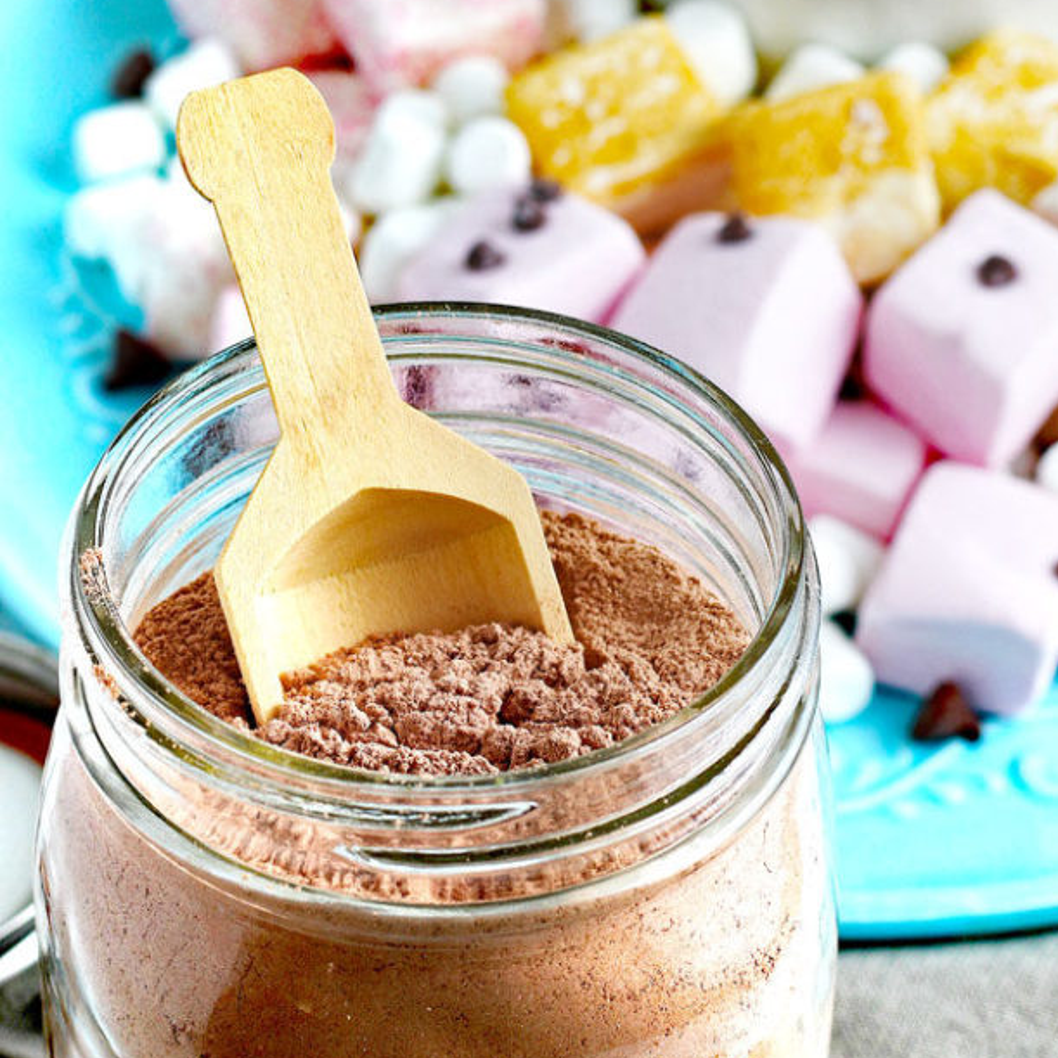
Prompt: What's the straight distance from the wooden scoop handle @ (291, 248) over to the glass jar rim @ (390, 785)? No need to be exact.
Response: 6 centimeters

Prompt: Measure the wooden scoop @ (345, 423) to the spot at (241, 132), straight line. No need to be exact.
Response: 4 centimeters

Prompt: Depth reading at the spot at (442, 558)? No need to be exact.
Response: 38 centimeters

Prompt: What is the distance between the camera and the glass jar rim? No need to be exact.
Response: 33 centimeters

